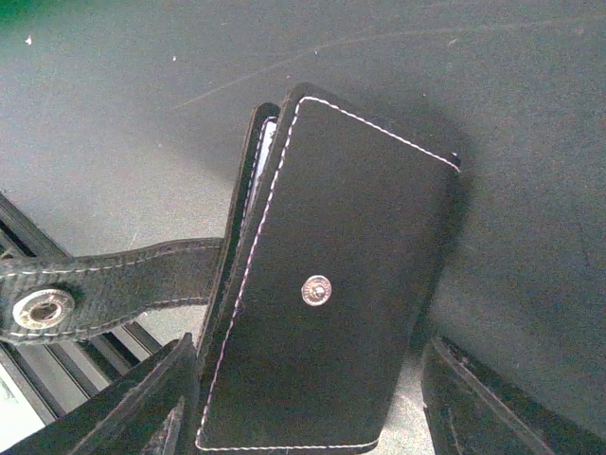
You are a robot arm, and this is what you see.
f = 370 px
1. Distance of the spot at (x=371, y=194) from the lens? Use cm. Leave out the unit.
11.0
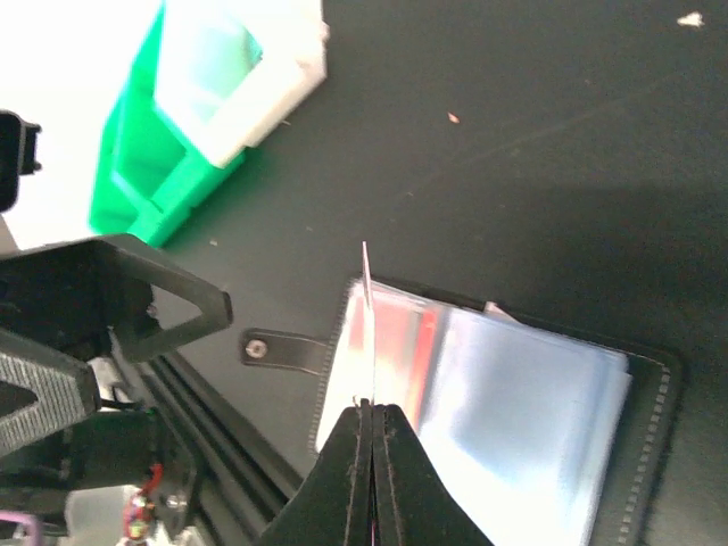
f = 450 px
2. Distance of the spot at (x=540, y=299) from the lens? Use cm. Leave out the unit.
16.3
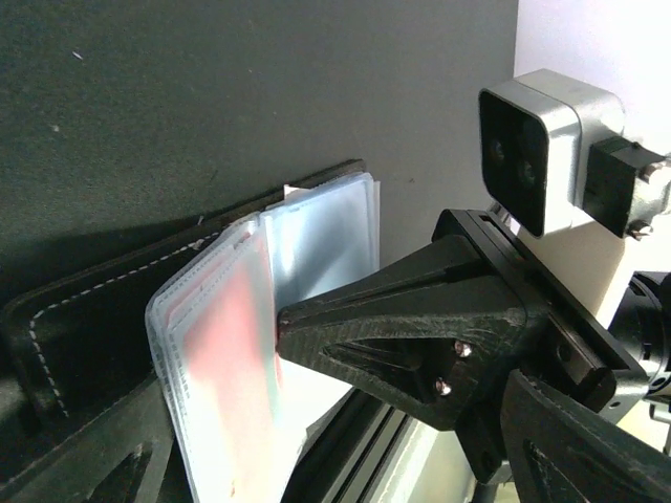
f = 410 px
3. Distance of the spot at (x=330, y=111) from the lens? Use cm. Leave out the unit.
17.4
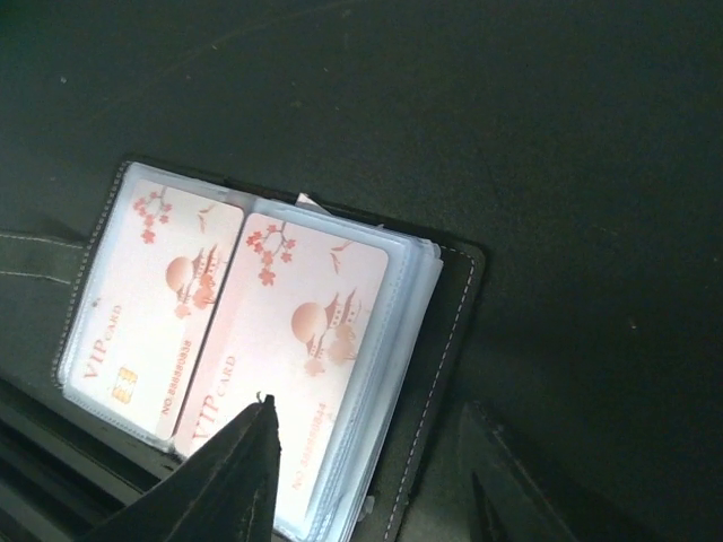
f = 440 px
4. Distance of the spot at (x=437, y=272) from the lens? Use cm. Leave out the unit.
13.1
